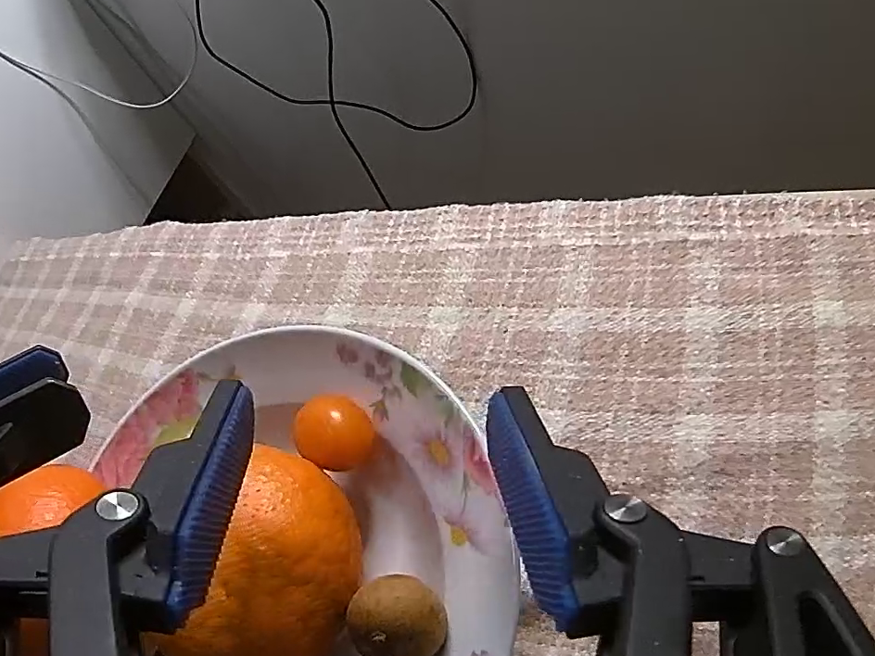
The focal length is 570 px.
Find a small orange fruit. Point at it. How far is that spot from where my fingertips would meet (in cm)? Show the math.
Where the fingertips would meet: at (369, 409), depth ~ 12.9 cm
Small orange fruit: at (332, 433), depth ~ 16.5 cm
Forward = object depth - fingertip depth = 16.5 - 12.9 = 3.6 cm
Right of the fingertips ~ -1.1 cm
Down from the fingertips ~ 1.8 cm
Distance = sqrt(forward**2 + right**2 + down**2) = sqrt(3.6**2 + (-1.1)**2 + 1.8**2) = 4.2 cm
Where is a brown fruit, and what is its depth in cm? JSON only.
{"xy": [395, 620], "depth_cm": 11.5}
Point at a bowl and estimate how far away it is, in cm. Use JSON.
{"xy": [455, 456], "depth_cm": 14.9}
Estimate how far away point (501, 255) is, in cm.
22.1
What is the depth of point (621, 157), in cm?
53.0
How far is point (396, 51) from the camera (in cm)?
50.6
